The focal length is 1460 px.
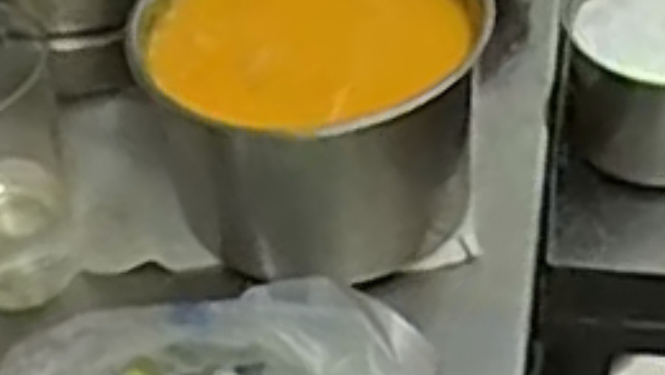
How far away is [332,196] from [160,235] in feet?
0.32

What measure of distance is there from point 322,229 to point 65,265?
0.14 m

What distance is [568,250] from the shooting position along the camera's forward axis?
0.82 meters

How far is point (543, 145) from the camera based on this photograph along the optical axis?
81.5cm

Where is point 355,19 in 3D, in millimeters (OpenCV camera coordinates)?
(12, -85, 749)

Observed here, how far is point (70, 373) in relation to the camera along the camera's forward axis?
0.67 meters

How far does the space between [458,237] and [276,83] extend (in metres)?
0.12

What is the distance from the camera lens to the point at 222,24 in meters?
0.76

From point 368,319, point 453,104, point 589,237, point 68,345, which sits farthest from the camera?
point 589,237

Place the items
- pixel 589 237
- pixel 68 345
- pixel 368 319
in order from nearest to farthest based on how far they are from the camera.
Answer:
pixel 368 319
pixel 68 345
pixel 589 237

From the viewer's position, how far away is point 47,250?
0.77 m

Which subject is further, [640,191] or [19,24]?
[640,191]

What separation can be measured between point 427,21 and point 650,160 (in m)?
0.19

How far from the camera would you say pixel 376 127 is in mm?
716

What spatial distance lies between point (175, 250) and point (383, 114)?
0.14 m

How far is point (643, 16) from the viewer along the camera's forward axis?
2.790 feet

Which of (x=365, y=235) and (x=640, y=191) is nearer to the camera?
(x=365, y=235)

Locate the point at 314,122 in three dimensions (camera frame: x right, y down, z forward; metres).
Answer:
(-0.009, -0.032, 0.722)

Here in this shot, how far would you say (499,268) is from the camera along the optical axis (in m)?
0.74

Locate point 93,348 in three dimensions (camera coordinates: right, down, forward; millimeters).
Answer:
(-110, 74, 666)

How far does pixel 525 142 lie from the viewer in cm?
80.4

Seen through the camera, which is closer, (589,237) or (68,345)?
(68,345)

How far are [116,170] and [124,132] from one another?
0.04 meters
